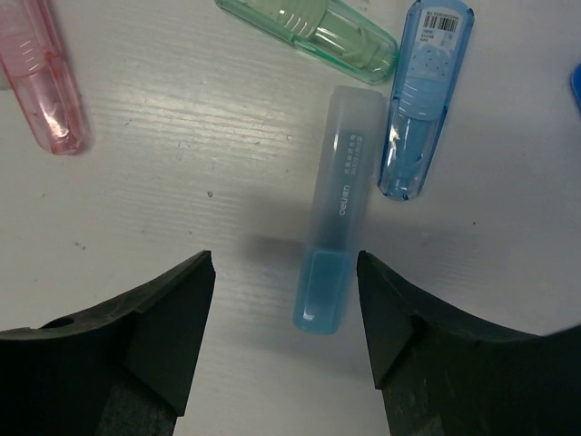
How wide does the blue highlighter located at (358,111) measure?
Approx. 25 mm

How far into the scene is the blue highlighter located at (358,111), counting from the camera?
Approx. 153 mm

How long does the blue highlighter located at (358,111) measure from end to end?
Approx. 114 mm

